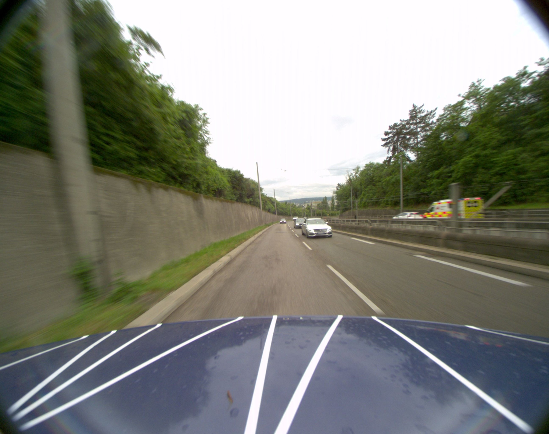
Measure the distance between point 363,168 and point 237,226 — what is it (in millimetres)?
58015

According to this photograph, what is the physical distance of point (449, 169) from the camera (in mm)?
27800

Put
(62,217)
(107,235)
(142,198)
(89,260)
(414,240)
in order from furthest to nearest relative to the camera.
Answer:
(414,240), (142,198), (107,235), (89,260), (62,217)

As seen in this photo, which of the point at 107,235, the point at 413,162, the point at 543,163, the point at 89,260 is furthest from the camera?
the point at 413,162

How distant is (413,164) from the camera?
43.8 m

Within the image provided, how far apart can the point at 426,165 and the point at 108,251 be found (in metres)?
39.8

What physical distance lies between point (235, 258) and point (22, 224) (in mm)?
5871

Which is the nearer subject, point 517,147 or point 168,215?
point 168,215

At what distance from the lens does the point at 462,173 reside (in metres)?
24.3

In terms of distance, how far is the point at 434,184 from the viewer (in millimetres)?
29996

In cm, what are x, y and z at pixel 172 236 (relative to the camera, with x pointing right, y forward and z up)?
(-335, 623, -57)

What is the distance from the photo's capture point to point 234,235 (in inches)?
566

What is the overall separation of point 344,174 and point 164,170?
253 feet

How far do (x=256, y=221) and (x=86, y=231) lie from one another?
78.4 feet

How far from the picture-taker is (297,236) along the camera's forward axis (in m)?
16.0

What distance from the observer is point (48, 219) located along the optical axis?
2.98 m

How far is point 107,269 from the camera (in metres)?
3.83

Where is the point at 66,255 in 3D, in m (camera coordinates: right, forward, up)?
(-3.47, 3.20, -0.61)

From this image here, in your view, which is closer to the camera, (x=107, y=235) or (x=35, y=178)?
(x=35, y=178)

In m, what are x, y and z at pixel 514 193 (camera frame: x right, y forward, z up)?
(25.67, 20.70, 2.74)

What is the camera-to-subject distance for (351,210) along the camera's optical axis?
69.5m

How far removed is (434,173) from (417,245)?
93.5 feet

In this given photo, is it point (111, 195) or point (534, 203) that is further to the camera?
point (534, 203)
